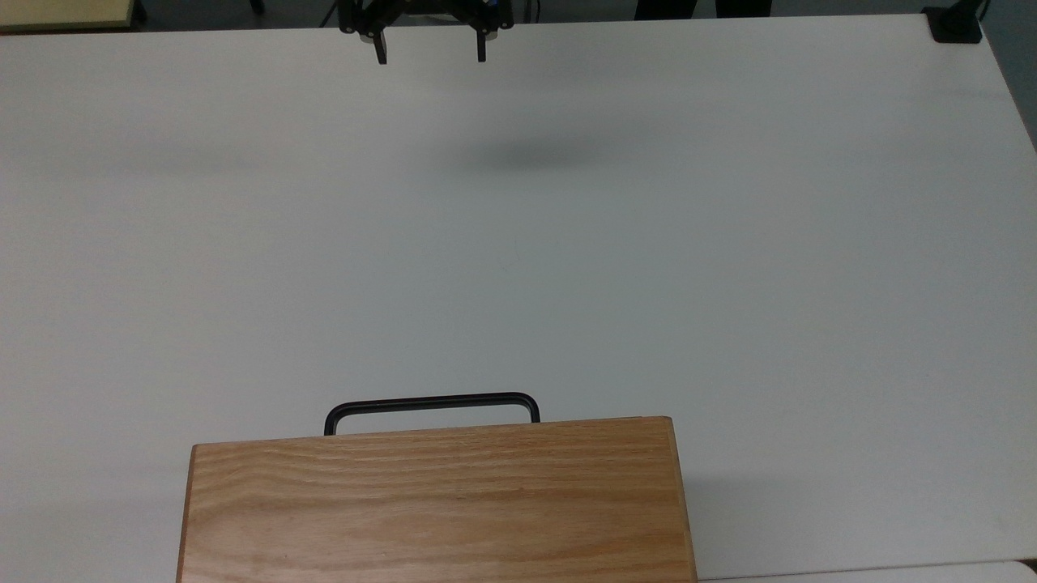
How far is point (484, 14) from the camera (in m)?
0.644
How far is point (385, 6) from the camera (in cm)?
62.7
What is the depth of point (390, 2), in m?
0.609
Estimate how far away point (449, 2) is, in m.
0.603
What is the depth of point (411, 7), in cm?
61.8
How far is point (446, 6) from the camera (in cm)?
61.0
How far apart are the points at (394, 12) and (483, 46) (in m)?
0.094
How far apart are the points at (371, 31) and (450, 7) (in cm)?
7.9
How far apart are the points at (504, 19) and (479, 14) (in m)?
0.022
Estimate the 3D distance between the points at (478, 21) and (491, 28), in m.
0.019
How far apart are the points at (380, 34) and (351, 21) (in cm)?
3.4
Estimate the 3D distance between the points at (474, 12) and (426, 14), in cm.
4.1
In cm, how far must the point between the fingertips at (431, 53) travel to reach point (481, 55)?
5.0
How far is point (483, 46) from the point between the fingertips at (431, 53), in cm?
5.3
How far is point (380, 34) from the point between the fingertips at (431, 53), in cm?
5.4
